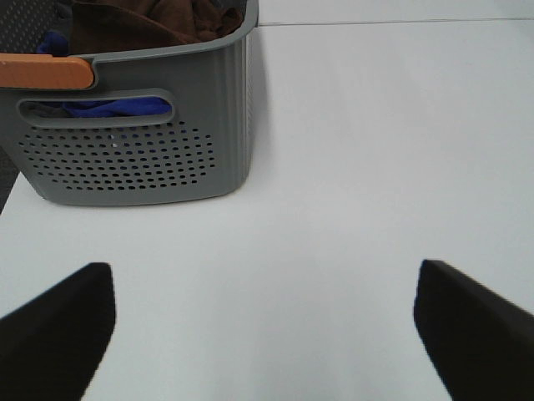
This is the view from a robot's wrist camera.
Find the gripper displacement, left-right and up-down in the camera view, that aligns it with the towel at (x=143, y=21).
left 126 mm, up 76 mm
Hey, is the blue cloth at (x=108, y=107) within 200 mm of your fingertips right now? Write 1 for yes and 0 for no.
0
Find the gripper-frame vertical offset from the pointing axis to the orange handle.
up 41 mm
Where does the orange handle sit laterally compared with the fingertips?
left 153 mm
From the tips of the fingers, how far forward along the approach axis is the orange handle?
199 mm
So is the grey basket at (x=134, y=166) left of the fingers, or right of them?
left
